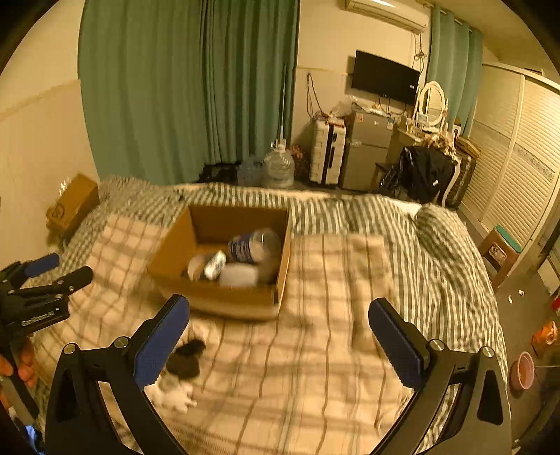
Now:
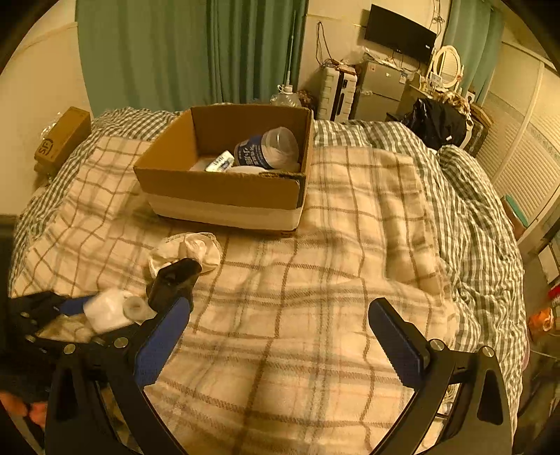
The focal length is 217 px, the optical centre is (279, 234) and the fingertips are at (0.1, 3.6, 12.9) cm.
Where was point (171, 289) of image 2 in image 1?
[184, 359]
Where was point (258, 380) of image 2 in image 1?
[245, 425]
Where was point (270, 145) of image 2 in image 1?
[256, 245]
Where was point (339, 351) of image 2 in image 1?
[302, 407]
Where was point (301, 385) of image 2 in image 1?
[273, 429]
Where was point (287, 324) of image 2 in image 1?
[267, 387]
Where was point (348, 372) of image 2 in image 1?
[307, 421]
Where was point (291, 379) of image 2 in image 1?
[267, 425]
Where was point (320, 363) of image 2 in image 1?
[287, 415]
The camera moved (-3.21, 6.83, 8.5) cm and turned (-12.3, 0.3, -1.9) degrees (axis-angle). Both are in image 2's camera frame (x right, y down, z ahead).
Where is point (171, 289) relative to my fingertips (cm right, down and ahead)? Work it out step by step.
Same point in image 1: (184, 359)
Lens distortion: too large to triangulate
Estimated depth ≈ 19.9 cm
Right of the camera ≈ -11.1 cm
Down from the camera ≈ 5.6 cm
From the fingertips = (right, down, depth) − fingertips = (-11.1, 5.6, 19.9) − (0.1, 3.6, 12.9) = (-11.2, 2.0, 7.0) cm
Is that point where the fingertips would close? no
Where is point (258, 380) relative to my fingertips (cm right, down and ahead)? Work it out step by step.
Same point in image 1: (245, 425)
Lens distortion: too large to triangulate
Estimated depth ≈ 14.2 cm
Right of the camera ≈ -1.6 cm
Down from the camera ≈ 11.5 cm
From the fingertips = (right, down, depth) − fingertips = (-1.6, 11.5, 14.2) − (0.1, 3.6, 12.9) = (-1.7, 7.9, 1.3) cm
Is that point where the fingertips would close? no
